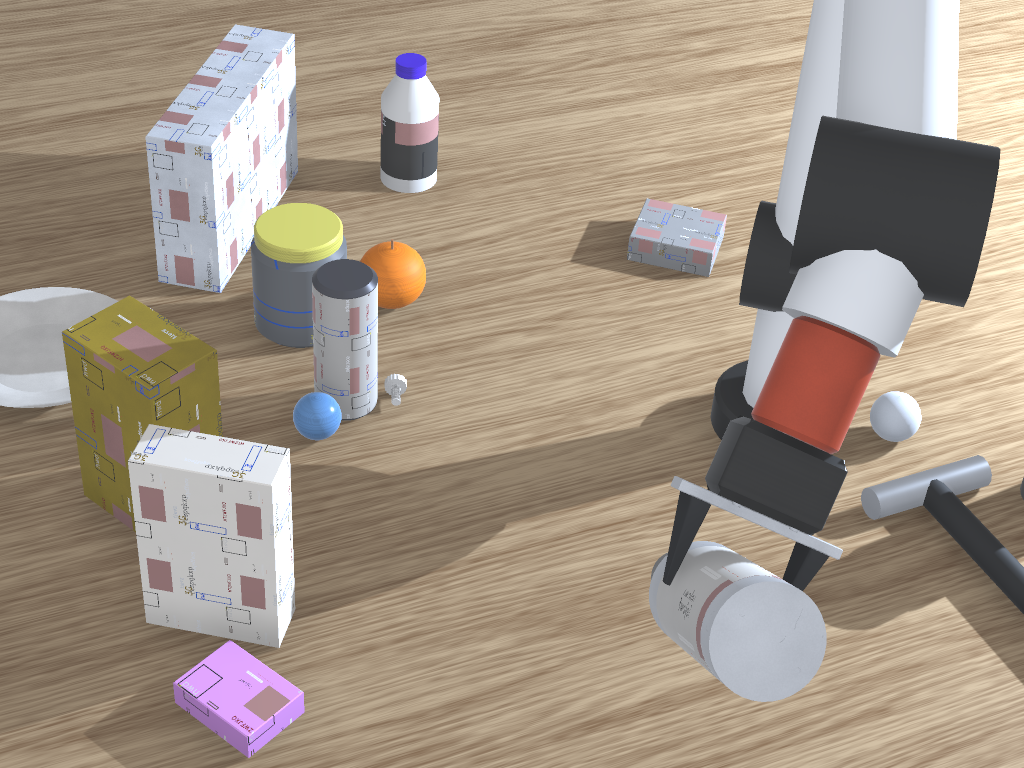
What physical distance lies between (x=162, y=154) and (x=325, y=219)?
0.154 m

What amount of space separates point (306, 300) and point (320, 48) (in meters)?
0.569

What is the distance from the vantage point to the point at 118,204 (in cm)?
166.4

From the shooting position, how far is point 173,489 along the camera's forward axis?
3.758 ft

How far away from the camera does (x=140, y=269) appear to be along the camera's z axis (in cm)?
158.1

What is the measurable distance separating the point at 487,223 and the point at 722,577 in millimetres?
887

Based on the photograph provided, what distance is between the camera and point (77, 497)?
1.336 metres

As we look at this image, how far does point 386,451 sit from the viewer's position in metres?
1.399

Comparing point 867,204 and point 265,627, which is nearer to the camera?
point 867,204

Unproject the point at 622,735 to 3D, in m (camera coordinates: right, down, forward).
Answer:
(0.077, 0.245, 1.179)

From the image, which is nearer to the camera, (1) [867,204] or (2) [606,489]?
(1) [867,204]

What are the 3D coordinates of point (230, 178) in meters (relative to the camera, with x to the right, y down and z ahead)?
(-0.253, -0.185, 1.525)

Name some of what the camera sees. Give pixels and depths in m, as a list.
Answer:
- box [239, 698]: 1.157 m

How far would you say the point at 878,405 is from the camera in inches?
56.24

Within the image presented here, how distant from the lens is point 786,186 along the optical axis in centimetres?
129.4

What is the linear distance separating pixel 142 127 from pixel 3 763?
83.5 centimetres

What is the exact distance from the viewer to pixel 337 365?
1.385 m

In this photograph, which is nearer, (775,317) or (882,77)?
(882,77)
